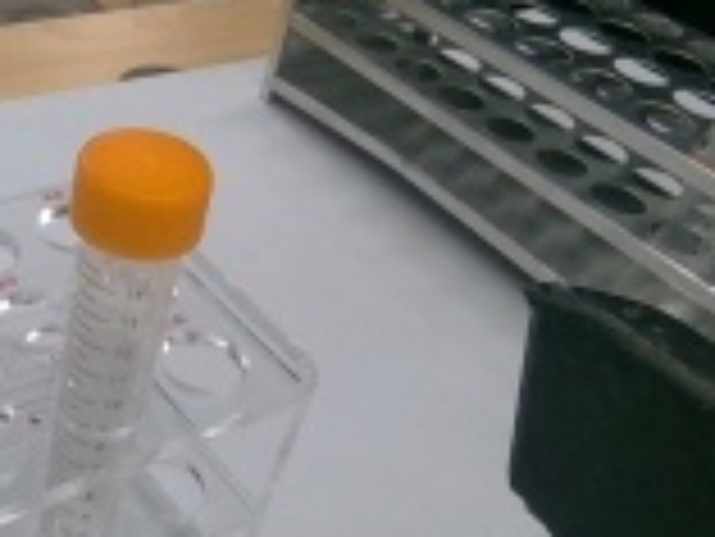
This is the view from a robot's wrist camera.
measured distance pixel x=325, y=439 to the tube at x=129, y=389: 13.0cm
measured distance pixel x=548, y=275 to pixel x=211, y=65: 22.0cm
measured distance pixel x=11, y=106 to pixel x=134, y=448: 25.2cm
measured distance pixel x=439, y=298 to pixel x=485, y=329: 1.9cm
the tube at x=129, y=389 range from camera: 16.4cm
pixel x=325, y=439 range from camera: 28.7cm
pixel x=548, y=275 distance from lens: 36.6cm
